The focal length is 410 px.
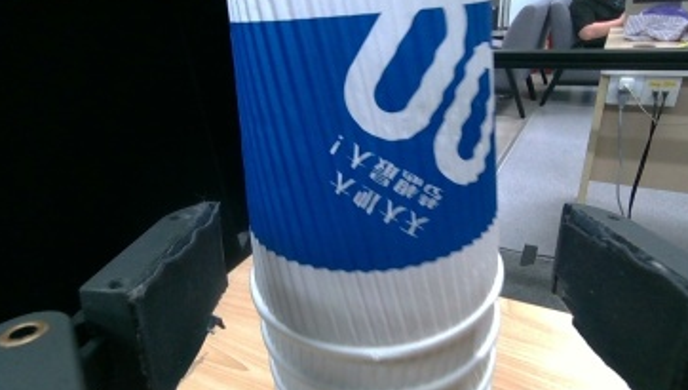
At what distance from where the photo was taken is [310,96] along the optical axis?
0.227ft

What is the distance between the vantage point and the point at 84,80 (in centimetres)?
94.5

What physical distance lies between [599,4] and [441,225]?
3353mm

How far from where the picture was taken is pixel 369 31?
0.212 ft

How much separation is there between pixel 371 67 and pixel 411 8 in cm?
1.1

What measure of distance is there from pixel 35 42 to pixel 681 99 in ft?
5.207

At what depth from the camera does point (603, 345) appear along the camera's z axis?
0.253 ft

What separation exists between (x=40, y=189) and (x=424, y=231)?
106.6 cm

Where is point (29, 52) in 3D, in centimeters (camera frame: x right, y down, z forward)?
(-63.1, -28.6, 84.4)

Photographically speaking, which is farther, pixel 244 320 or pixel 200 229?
pixel 244 320

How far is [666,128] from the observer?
1.168 m

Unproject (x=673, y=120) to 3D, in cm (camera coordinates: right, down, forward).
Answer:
(94.2, -21.2, 115.1)

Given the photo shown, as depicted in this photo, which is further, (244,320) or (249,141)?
(244,320)

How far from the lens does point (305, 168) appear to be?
0.074 metres

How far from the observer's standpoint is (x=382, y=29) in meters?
0.065

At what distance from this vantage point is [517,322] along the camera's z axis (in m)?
0.410

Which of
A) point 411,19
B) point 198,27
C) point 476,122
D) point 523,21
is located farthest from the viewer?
point 523,21

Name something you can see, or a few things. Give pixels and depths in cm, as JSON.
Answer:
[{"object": "top cup", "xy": [365, 136], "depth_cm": 7.0}]
